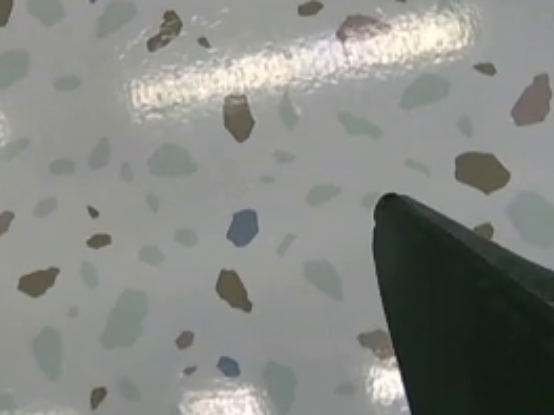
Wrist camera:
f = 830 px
Seen from the camera, pixel x=401, y=298 lies at a depth of 14.2 centimetres.
The photo places pixel x=252, y=376 at a depth of 34.6 centimetres.
Pixel x=322, y=311 is at a depth of 34.5 centimetres.
Pixel x=445, y=309 lies at roughly 12.3 centimetres from the camera.
